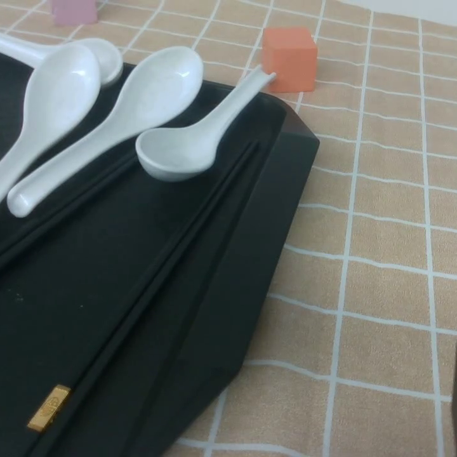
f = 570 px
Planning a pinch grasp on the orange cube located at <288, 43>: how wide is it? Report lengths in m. 0.040 m
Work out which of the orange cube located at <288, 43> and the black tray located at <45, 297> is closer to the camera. the black tray
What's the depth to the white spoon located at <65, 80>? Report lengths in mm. 376 mm
